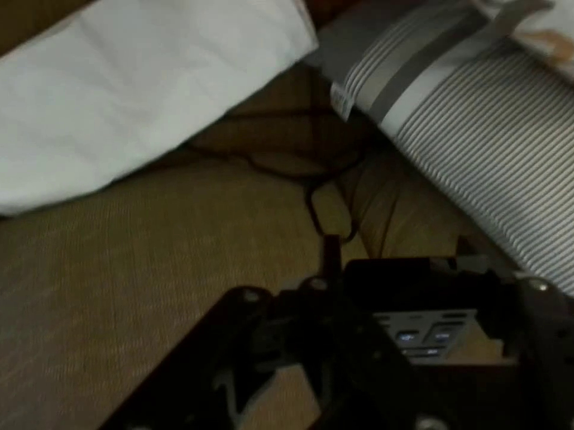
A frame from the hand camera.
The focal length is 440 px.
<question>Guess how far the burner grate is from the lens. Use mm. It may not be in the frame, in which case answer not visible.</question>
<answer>not visible</answer>
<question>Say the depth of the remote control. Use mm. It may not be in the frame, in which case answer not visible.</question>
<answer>around 140 mm</answer>
